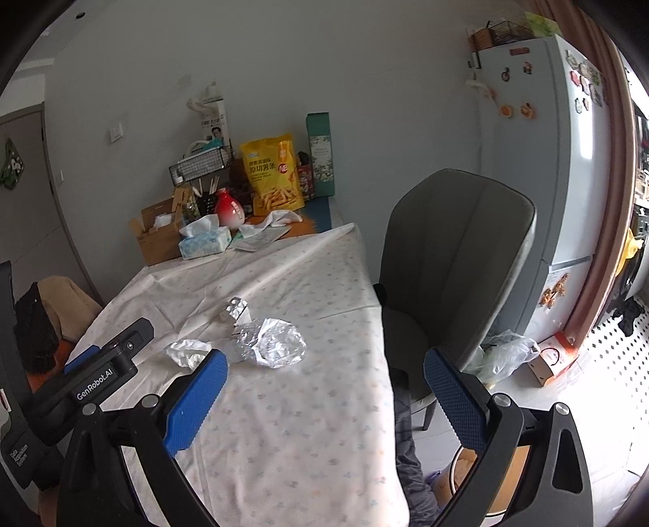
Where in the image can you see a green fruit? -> not in frame
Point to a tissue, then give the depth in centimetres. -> x=187, y=351, 30 centimeters
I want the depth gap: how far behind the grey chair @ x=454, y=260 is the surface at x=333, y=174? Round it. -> 45 centimeters
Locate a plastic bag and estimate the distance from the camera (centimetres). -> x=507, y=353, 78 centimeters
